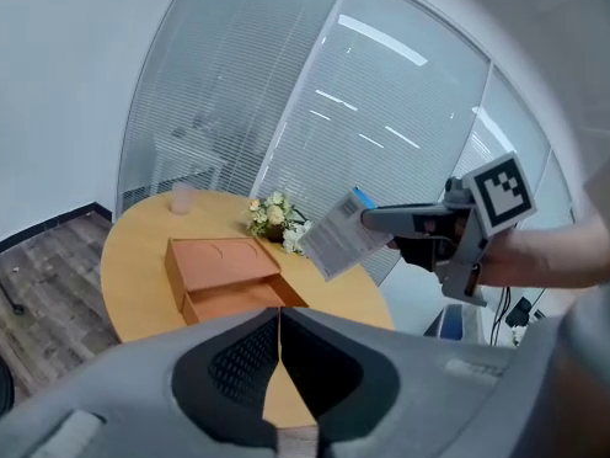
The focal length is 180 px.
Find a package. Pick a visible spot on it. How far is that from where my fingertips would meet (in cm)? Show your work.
Where the fingertips would meet: at (297, 302), depth ≈ 11.0 cm
Package: at (338, 241), depth ≈ 26.4 cm
Ahead = object depth - fingertip depth = 26.4 - 11.0 = 15.4 cm
Right of the fingertips ≈ 7.2 cm
Down from the fingertips ≈ -1.7 cm
Straight-line distance = √(ahead² + right² + down²) = √(15.4² + 7.2² + (-1.7)²) = 17.1 cm
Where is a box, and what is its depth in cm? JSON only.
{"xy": [218, 277], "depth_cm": 36.2}
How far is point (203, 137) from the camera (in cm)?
109.7
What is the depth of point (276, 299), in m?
0.461
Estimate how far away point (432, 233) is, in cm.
16.8
